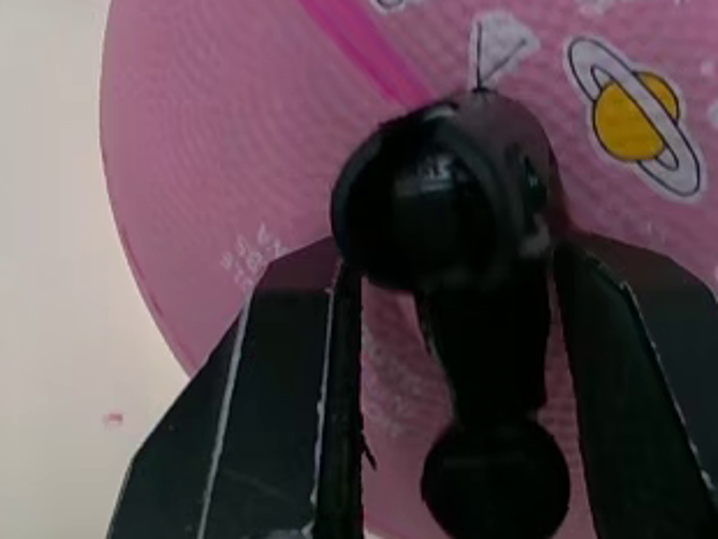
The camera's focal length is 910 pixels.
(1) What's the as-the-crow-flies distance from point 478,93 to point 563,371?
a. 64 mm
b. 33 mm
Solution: b. 33 mm
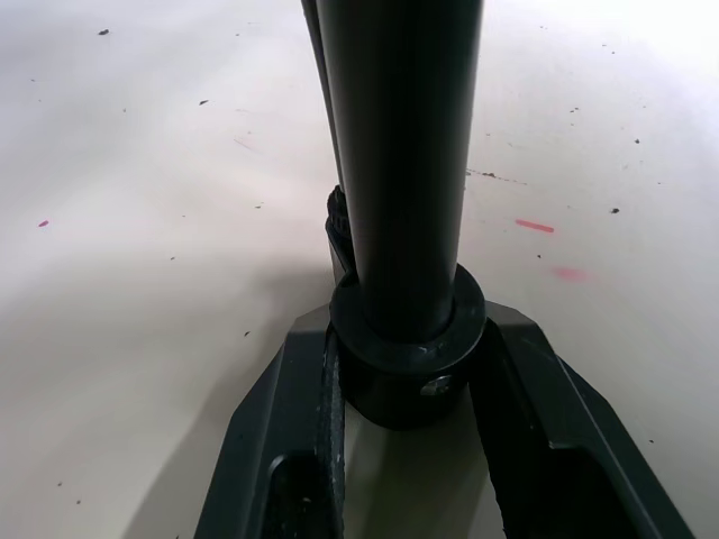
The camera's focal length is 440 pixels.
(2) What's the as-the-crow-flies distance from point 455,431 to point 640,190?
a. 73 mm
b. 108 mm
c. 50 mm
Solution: b. 108 mm
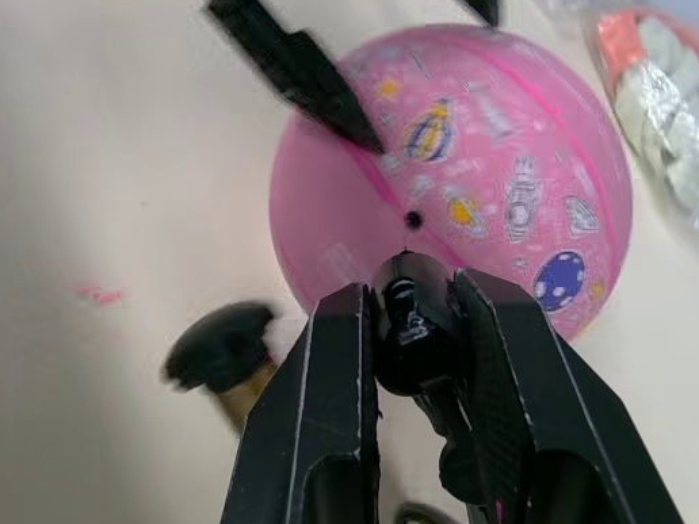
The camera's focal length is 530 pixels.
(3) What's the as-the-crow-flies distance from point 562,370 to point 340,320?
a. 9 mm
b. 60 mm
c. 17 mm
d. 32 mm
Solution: d. 32 mm
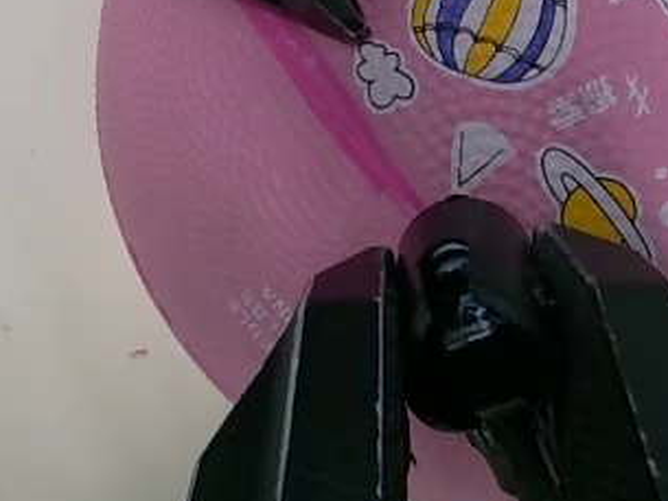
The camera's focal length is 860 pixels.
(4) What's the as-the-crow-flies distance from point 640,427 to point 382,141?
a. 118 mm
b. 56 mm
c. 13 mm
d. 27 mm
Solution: b. 56 mm
